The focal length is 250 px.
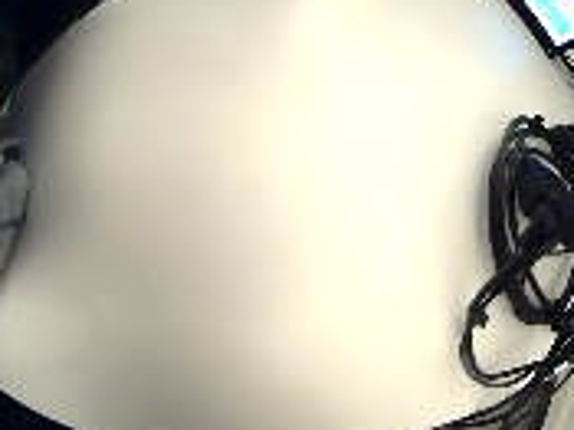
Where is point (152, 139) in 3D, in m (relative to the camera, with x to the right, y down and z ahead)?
(-0.077, -0.043, 0.134)

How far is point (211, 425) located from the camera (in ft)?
0.360

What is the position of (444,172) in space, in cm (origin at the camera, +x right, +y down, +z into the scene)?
(9.8, -3.1, 13.8)

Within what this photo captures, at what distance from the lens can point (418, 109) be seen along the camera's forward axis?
0.146 metres

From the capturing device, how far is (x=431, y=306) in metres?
0.122

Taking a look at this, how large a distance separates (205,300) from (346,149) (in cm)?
11.2

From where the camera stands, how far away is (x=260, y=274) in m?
0.127

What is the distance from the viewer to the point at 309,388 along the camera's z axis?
0.116 m

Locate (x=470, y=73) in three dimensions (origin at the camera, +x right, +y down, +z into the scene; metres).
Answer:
(0.143, -0.127, 0.157)

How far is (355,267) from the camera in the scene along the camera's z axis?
5.00 inches

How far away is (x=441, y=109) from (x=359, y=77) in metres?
0.062

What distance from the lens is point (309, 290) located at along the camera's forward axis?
125mm

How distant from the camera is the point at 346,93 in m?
0.145

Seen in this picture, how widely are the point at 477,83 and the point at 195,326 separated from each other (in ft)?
0.873

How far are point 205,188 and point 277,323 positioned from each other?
80mm

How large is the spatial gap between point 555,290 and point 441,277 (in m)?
0.168

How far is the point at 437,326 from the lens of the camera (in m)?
0.120

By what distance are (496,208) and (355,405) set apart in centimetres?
16.0
